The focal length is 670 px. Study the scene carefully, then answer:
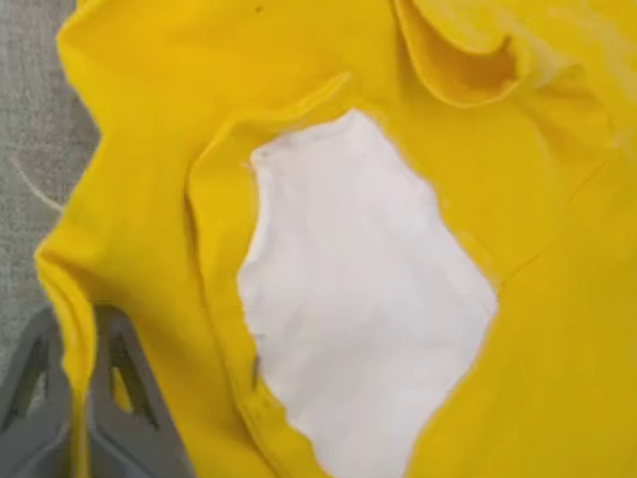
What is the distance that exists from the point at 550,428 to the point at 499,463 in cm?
1.8

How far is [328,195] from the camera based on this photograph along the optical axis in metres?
0.13

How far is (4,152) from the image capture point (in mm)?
105

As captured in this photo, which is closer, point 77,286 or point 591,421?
point 77,286

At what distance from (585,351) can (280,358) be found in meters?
0.08

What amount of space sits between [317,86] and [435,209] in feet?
0.12

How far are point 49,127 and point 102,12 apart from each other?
2.2 centimetres

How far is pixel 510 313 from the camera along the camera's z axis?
0.519ft

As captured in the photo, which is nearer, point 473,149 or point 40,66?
point 40,66

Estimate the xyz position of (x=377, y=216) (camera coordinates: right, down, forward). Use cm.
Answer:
(1.0, -0.4, 13.8)

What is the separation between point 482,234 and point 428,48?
41mm

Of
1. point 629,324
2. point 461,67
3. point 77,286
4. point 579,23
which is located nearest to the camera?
point 77,286

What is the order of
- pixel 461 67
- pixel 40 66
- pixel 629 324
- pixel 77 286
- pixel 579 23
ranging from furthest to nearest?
pixel 579 23, pixel 629 324, pixel 461 67, pixel 40 66, pixel 77 286

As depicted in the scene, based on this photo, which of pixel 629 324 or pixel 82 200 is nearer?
pixel 82 200

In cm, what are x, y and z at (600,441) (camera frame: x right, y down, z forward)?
(5.7, 4.3, 16.6)

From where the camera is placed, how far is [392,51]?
0.474ft

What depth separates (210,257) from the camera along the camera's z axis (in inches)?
4.25

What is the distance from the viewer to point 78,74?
0.10m

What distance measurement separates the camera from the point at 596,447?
16.5 centimetres

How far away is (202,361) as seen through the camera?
106 mm

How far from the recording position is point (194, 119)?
113mm

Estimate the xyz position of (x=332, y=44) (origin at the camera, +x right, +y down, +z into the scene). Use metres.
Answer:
(0.002, -0.037, 0.136)

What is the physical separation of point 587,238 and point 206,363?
0.11m
